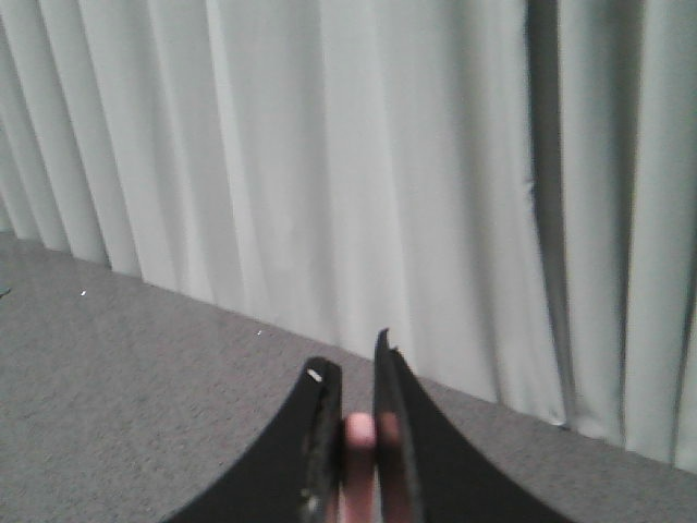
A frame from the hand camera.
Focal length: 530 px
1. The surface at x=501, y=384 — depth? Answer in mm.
703
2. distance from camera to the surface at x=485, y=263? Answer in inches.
25.2
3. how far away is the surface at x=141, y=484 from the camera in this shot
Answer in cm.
61.8
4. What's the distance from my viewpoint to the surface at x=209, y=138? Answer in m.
0.827
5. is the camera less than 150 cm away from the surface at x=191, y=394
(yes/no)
Yes.
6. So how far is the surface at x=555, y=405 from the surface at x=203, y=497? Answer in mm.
664
